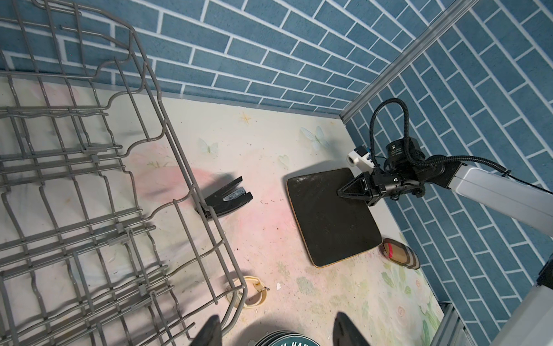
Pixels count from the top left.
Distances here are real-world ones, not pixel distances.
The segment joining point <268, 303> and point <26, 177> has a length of 36.7 cm.
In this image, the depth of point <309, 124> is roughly 69.0 cm.
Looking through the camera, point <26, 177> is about 26.8 cm away.
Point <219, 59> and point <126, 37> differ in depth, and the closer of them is point <126, 37>.
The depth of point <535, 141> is 54.0 cm.
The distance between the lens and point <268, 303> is 35.6 cm.
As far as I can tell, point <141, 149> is 36.1 cm from the camera.
